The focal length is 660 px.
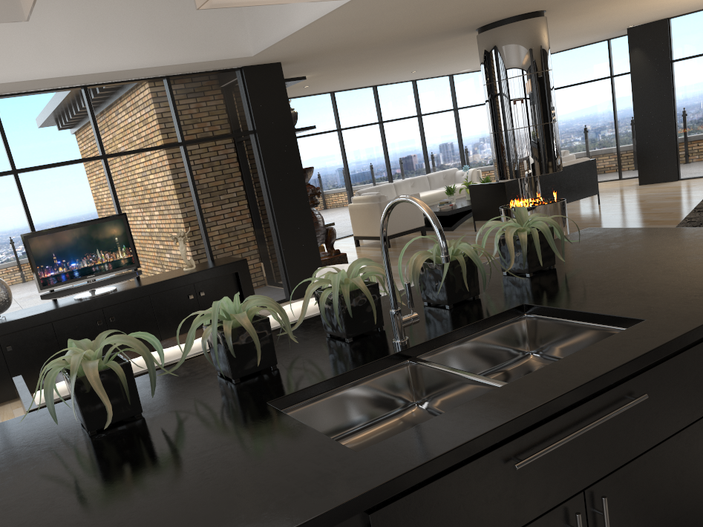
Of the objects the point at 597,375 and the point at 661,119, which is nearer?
the point at 597,375

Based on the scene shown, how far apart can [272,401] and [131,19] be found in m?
5.79

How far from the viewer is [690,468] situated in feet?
5.13

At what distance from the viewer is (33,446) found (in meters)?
1.59

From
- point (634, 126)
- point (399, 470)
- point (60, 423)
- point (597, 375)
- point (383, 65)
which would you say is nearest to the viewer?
point (399, 470)

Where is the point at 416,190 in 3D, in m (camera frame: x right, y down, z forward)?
(1.31, -1.47, 13.46)

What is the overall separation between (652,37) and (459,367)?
11626 mm

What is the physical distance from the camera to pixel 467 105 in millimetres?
14535

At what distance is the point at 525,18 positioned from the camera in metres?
7.84

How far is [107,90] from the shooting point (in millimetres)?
6917

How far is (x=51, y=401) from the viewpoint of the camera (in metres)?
1.49

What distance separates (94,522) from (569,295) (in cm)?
148

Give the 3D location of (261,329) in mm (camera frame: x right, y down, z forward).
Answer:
(-251, 186, 1821)

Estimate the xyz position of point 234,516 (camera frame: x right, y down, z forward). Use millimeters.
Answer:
(-196, 425, 1070)

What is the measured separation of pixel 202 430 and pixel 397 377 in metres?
0.56

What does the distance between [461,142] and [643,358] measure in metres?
13.4

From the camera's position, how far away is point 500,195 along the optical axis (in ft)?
32.6

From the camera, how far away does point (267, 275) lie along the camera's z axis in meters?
7.93

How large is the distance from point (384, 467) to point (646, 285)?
1.20 metres

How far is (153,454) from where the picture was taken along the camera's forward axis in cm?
140

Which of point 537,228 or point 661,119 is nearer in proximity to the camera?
point 537,228

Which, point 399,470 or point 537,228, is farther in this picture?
point 537,228

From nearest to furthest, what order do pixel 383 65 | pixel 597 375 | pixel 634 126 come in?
pixel 597 375 < pixel 383 65 < pixel 634 126
